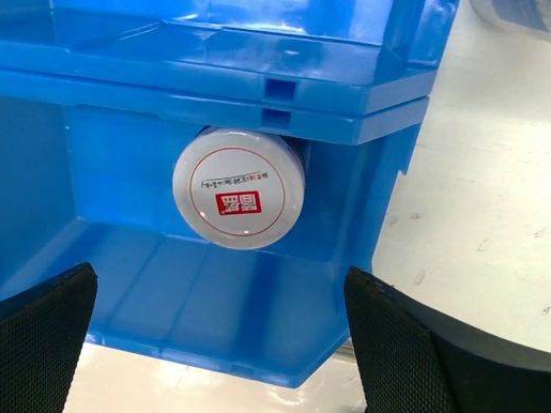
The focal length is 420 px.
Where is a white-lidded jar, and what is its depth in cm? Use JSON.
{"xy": [238, 180], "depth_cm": 18.9}
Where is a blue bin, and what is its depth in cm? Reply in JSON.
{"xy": [55, 93], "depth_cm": 17.2}
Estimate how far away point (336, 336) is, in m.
0.25
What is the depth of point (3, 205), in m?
0.25
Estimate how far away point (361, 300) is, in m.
0.13
